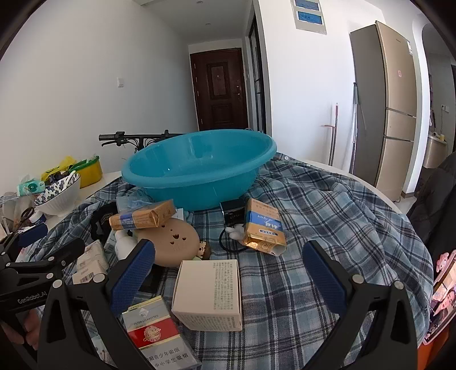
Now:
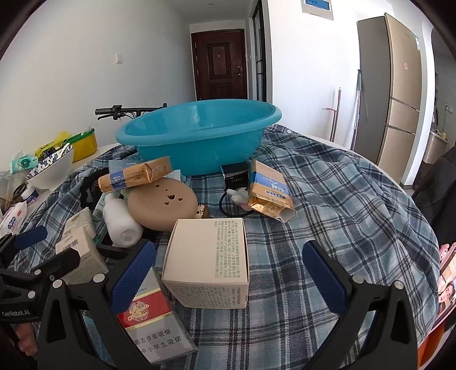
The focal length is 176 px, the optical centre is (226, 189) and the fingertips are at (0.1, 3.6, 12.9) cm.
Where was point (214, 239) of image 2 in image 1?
[212, 279]
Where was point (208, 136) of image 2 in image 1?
[208, 179]
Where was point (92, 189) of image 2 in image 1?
[101, 223]
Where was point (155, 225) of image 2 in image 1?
[162, 262]
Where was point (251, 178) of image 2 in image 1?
[246, 218]
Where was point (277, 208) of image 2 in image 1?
[269, 245]
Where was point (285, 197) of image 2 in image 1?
[278, 233]
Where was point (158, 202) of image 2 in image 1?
[165, 241]
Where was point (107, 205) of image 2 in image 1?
[119, 243]
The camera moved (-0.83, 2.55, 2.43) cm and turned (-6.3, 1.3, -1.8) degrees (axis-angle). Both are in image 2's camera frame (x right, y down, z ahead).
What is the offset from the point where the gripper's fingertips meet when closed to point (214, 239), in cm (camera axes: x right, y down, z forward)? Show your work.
In image 1: (212, 279)
Lens distortion: too large to triangulate
Depth by eye ≈ 11.6 cm
Right of the camera = (x − centre x) × depth / focal length = (214 − 226) × 11.6 / 176 = -0.8 cm
Down from the camera = (y − centre y) × depth / focal length = (239 − 189) × 11.6 / 176 = 3.3 cm
From the fingertips = (right, down, depth) − fingertips = (-0.8, 3.3, 11.6) − (0.1, 3.6, 12.9) = (-0.9, -0.3, -1.3) cm
Would closing now pinch that exact spot? yes
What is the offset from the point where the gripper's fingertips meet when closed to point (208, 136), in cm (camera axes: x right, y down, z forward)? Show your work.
In image 1: (208, 179)
Lens distortion: too large to triangulate
Depth by eye ≈ 19.9 cm
Right of the camera ≈ -2.1 cm
Down from the camera ≈ -6.3 cm
From the fingertips = (right, down, depth) − fingertips = (-2.1, -6.3, 19.9) − (0.1, 3.6, 12.9) = (-2.2, -9.9, 7.0) cm
Would closing now pinch that exact spot? no
